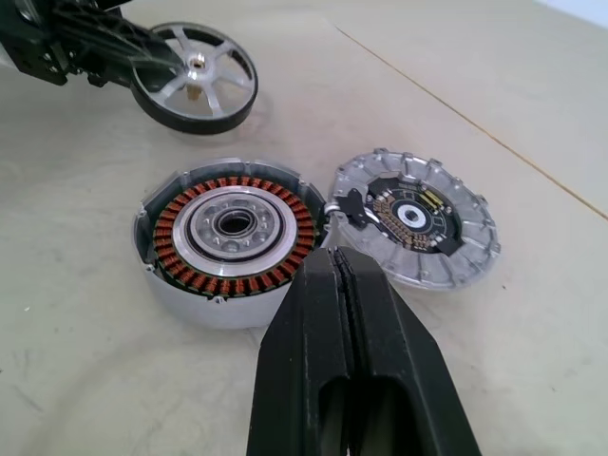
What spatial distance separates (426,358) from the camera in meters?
0.06

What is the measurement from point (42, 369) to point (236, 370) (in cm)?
7.9

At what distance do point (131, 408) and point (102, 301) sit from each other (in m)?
0.05

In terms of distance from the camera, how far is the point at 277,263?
17.1 cm

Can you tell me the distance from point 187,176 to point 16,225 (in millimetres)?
93

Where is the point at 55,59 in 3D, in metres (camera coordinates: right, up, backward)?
(-0.134, 0.093, -0.201)

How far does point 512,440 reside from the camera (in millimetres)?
147

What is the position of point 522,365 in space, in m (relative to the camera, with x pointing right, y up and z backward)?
(0.099, -0.061, -0.168)

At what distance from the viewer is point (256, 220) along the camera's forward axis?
186 mm

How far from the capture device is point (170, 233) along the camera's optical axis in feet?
0.59

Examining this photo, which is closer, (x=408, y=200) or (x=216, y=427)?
(x=216, y=427)

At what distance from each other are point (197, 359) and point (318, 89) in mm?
248

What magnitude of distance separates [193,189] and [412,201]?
0.399ft

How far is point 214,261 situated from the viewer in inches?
6.62

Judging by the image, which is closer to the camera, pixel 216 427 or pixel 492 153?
pixel 216 427

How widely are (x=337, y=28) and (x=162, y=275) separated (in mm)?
356

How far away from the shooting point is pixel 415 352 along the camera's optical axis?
62 mm

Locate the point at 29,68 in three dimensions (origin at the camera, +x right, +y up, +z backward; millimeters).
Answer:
(-152, 90, -206)

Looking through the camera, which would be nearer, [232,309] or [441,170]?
[232,309]

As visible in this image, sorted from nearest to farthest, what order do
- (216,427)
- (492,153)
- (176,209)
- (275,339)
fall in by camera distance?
(275,339)
(216,427)
(176,209)
(492,153)

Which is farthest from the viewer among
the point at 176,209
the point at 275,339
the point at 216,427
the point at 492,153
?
the point at 492,153

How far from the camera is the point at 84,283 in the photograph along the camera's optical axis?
0.18 meters

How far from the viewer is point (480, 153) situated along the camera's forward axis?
0.27 m
